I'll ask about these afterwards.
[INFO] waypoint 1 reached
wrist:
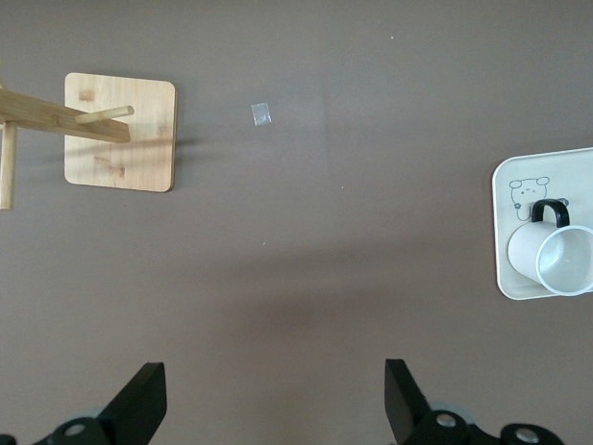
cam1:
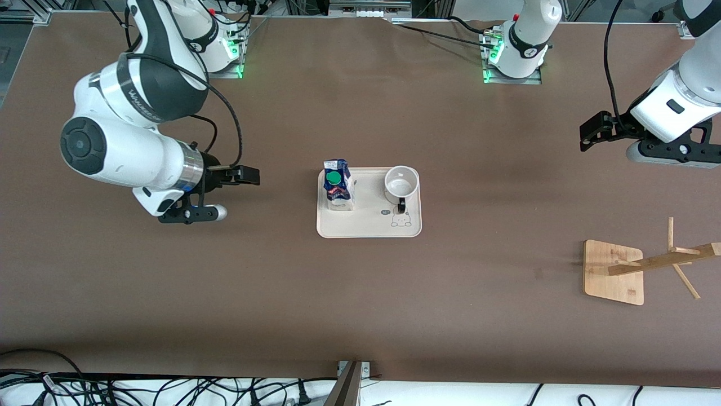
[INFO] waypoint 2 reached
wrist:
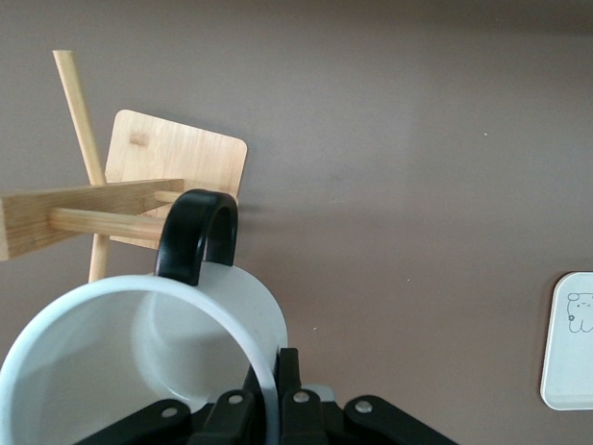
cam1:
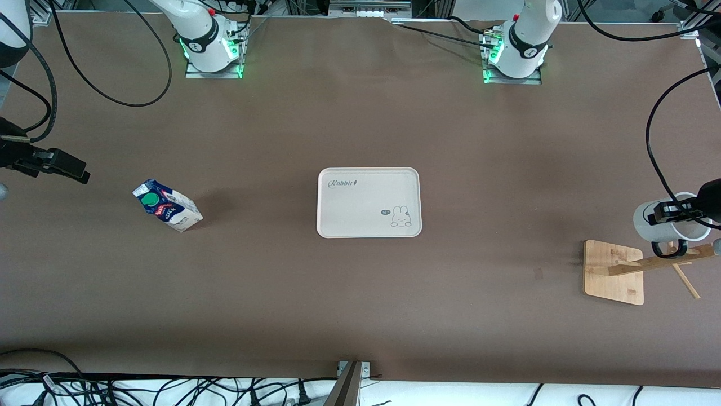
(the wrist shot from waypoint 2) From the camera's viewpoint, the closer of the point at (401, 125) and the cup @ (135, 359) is the cup @ (135, 359).
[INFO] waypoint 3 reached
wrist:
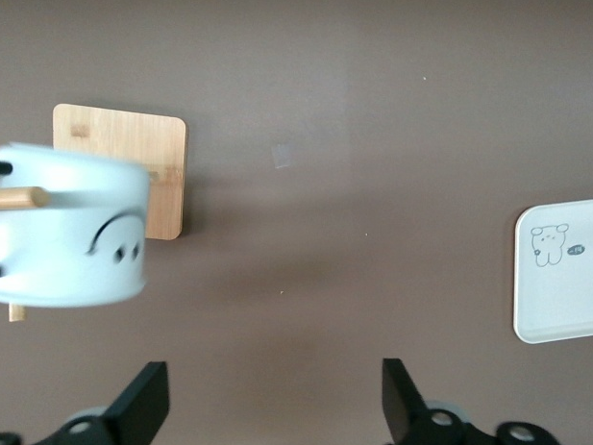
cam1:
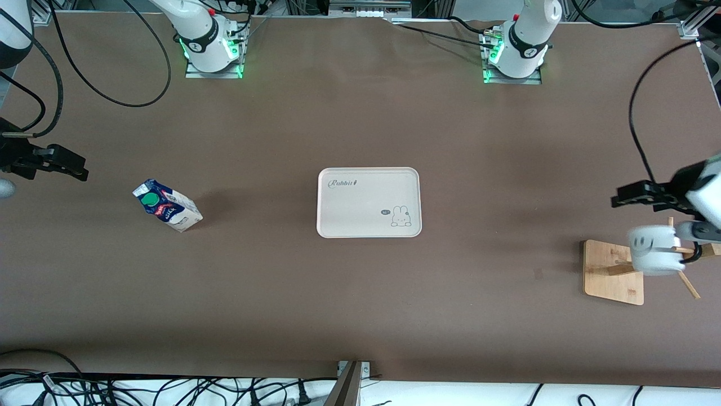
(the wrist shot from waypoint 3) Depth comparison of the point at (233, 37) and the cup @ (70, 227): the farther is the point at (233, 37).
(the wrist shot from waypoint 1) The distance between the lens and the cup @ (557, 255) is 0.56 meters.
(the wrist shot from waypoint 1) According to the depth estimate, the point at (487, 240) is 0.56 meters from the camera.
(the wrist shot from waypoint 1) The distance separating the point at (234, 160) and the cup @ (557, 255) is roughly 0.52 meters.
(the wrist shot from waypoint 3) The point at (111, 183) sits 0.27 meters from the camera.
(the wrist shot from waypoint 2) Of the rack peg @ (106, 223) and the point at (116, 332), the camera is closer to the point at (116, 332).
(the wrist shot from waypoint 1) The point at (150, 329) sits 0.59 meters from the camera.
